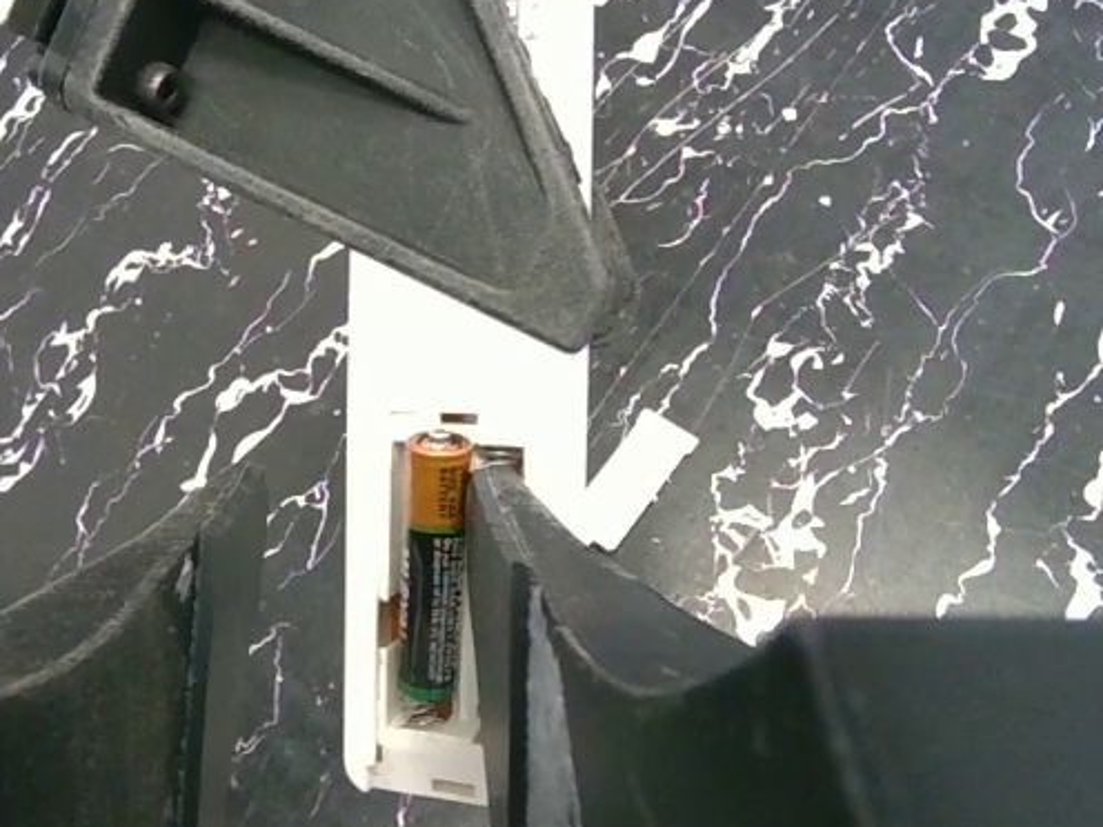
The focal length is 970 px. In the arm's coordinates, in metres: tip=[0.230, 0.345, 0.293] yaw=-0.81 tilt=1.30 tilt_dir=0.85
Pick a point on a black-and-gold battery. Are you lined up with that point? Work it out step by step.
Black-and-gold battery: at (439, 452)
Where the gripper would land if it went straight down: (360, 486)
Gap right in the picture ≈ 0.014 m
Gap up in the picture ≈ 0.003 m
Picture right, in the arm's axes = (cos(yaw), sin(yaw)) = (cos(-0.81), sin(-0.81)) = (0.689, -0.724)
Picture up, in the arm's axes = (-sin(yaw), cos(yaw)) = (0.724, 0.689)
Move = gap right · picture right + gap up · picture up = 0.014 · (0.689, -0.724) + 0.003 · (0.724, 0.689) = (0.012, -0.008) m
Target = tip + move = (0.230, 0.345) + (0.012, -0.008) = (0.242, 0.337) m
Distance to move = √(0.012² + (-0.008)²) = 0.014 m
Lined up (within 0.02 m)? 0.014 < 0.02, so yes
